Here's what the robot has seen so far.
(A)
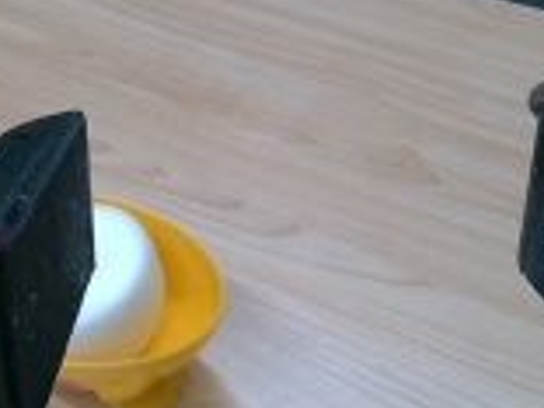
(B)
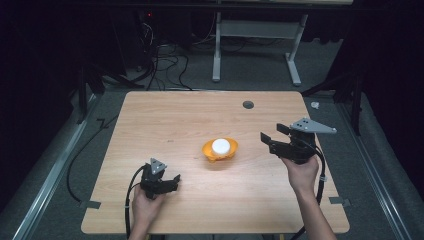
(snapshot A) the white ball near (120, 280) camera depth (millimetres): 271
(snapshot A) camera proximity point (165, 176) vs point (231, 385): point (231, 385)
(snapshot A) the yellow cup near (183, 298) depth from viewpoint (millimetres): 291
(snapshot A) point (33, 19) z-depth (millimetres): 497
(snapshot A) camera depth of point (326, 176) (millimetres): 387
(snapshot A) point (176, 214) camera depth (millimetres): 375
